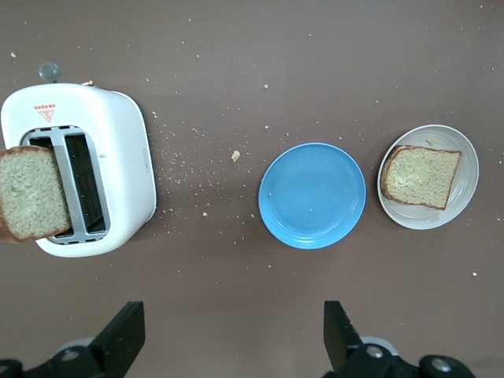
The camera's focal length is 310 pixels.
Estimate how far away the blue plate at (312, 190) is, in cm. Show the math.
Real span ≈ 19.8 cm
Edge pixels: (273, 234), (350, 157)
Apparent span = √((350 − 273)² + (234 − 157)²) = 109 px
Distance = focal length × real span / apparent span = 310 × 19.8 / 109 = 56.3 cm
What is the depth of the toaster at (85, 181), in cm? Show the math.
Real span ≈ 21.4 cm
Edge pixels: (63, 84), (102, 252)
Apparent span = √((102 − 63)² + (252 − 84)²) = 172 px
Distance = focal length × real span / apparent span = 310 × 21.4 / 172 = 38.6 cm
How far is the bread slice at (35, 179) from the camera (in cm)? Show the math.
Real span ≈ 10.7 cm
Edge pixels: (35, 146), (35, 239)
Apparent span = 239 − 146 = 93 px
Distance = focal length × real span / apparent span = 310 × 10.7 / 93 = 35.7 cm
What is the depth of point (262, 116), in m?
0.54
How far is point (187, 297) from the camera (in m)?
0.60
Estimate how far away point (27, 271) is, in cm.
56.3
